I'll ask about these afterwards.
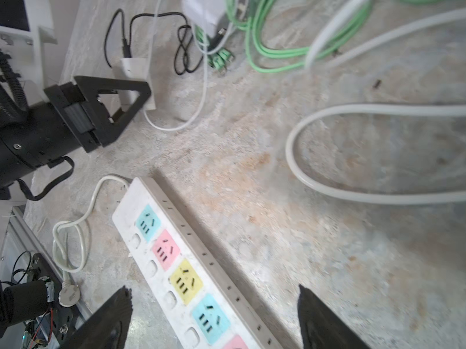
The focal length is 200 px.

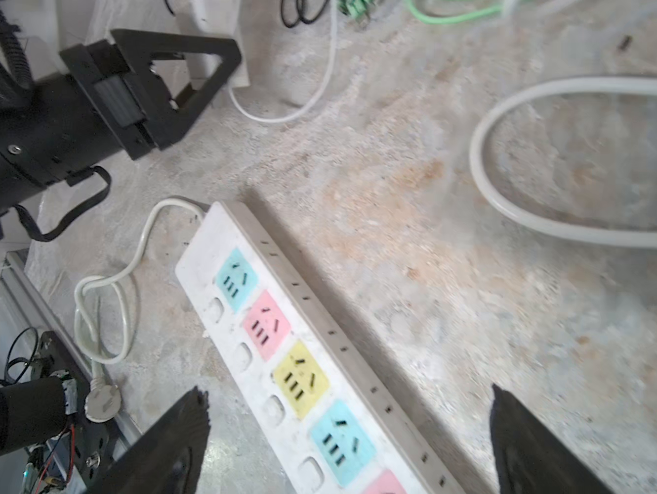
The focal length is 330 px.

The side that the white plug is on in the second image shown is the left.
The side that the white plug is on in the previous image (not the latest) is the left.
